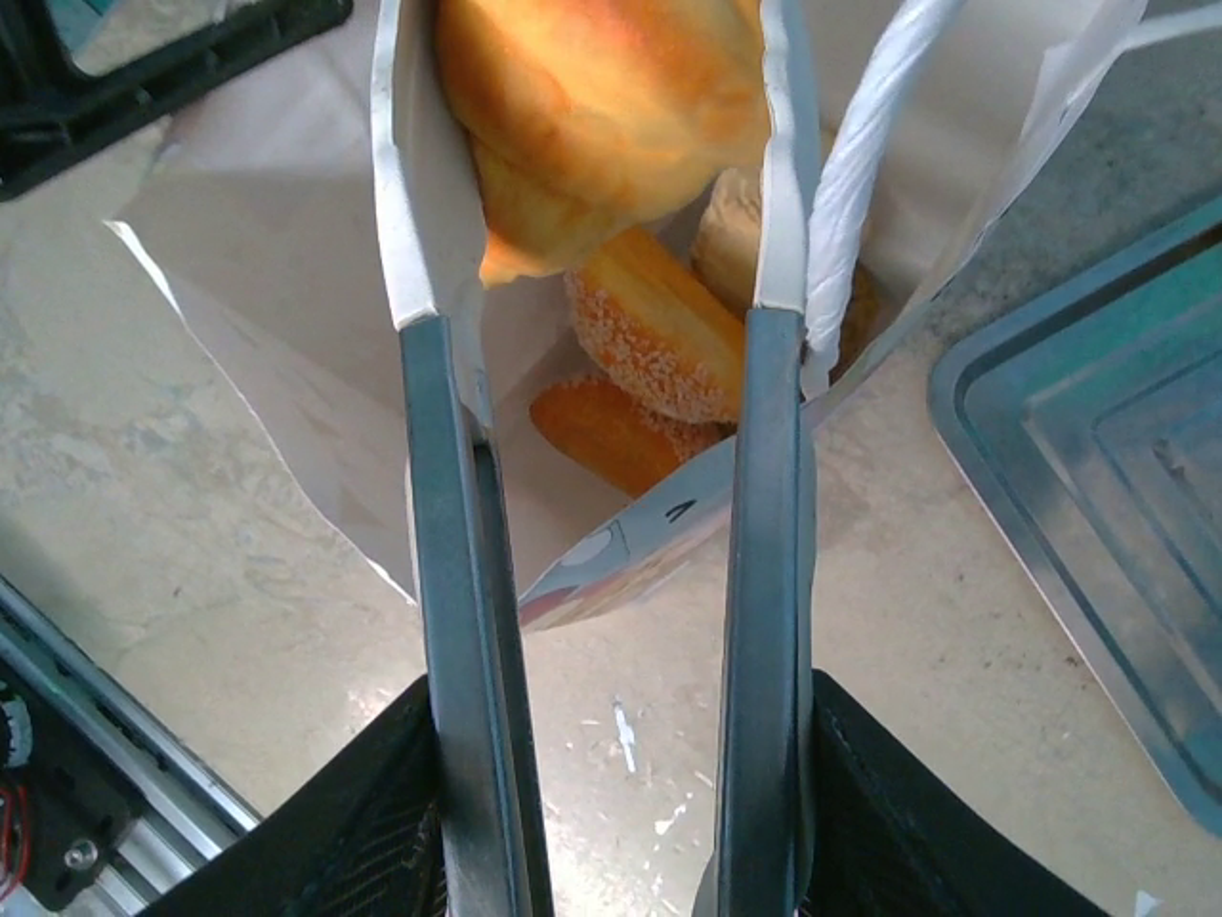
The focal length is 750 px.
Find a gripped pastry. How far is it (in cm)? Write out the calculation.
Location: (652, 325)
Opposite edges: (616, 383), (707, 292)
Size in the image = sqrt((707 - 616)**2 + (383 - 292)**2) = 129 px
True size ~ 5.0 cm
Depth = focal length * true size / size in the image = 750 * 5.0 / 129 = 29.1 cm
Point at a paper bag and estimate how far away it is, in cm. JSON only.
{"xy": [252, 224], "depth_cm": 17.6}
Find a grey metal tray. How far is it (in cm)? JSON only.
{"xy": [1075, 409], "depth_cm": 36.7}
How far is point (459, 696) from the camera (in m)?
0.081
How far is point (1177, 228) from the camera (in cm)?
37.1
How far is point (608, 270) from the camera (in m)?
0.276
